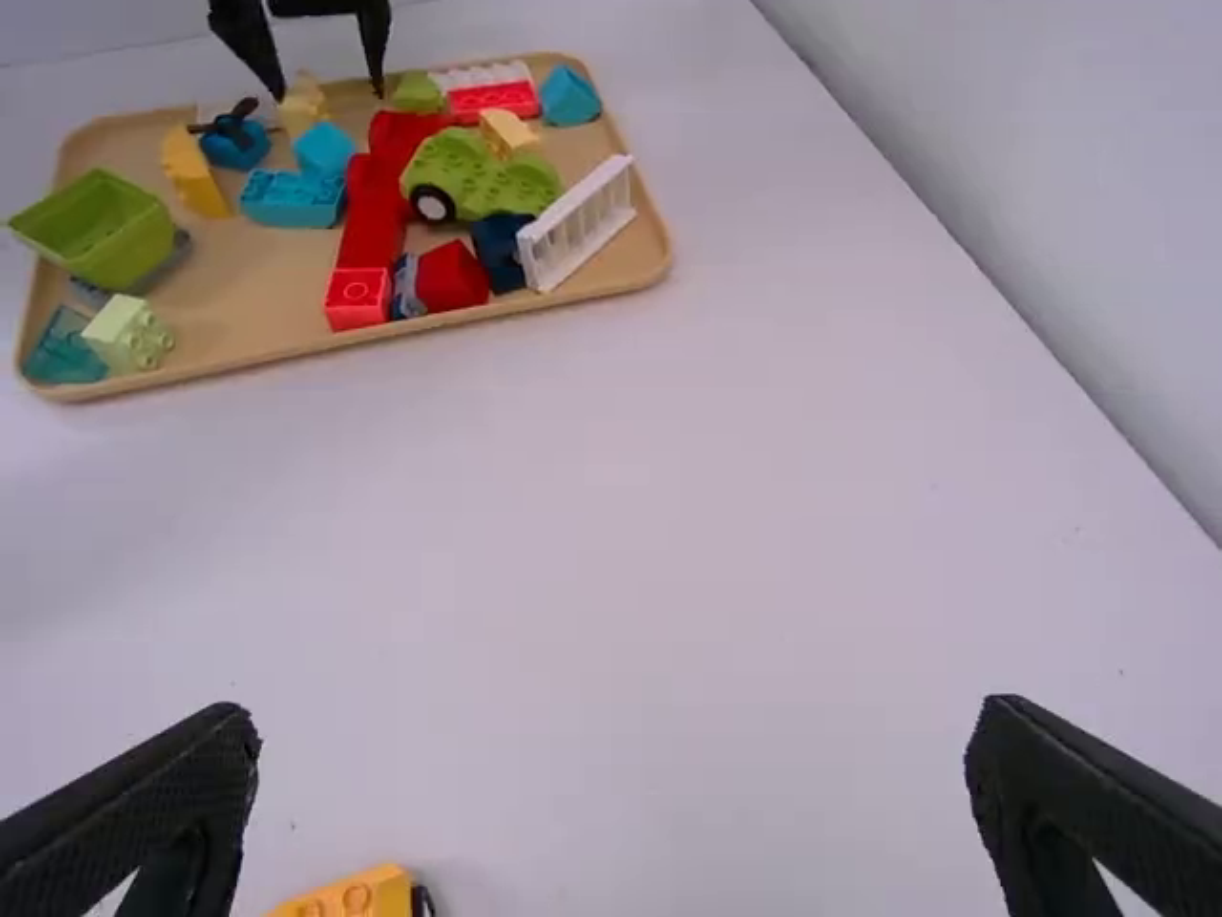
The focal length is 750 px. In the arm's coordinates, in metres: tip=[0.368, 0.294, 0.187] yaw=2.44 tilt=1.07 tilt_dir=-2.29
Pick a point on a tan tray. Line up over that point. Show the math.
Tan tray: at (239, 304)
Where the gripper would land: (611, 910)
Gap right in the picture ≈ -0.221 m
Gap up in the picture ≈ 0.313 m
Picture right, in the arm's axes = (cos(yaw), sin(yaw)) = (cos(2.44), sin(2.44)) = (-0.764, 0.645)
Picture up, in the arm's axes = (-sin(yaw), cos(yaw)) = (-0.645, -0.764)
Move = gap right × picture right + gap up × picture up = -0.221 × (-0.764, 0.645) + 0.313 × (-0.645, -0.764) = (-0.033, -0.382) m
Target = tip + move = (0.368, 0.294) + (-0.033, -0.382) = (0.335, -0.088) m
Distance to move = √((-0.033)² + (-0.382)²) = 0.383 m
Lined up already (within 0.02 m)? 0.383 ≥ 0.02, so no
